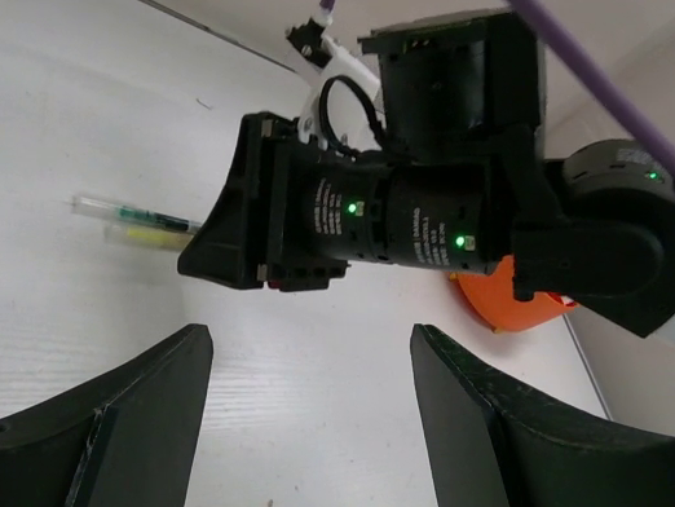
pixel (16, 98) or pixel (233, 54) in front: pixel (16, 98)
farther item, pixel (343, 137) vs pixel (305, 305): pixel (305, 305)
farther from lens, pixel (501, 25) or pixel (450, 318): pixel (450, 318)
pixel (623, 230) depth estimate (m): 0.193
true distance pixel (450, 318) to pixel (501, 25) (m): 0.425
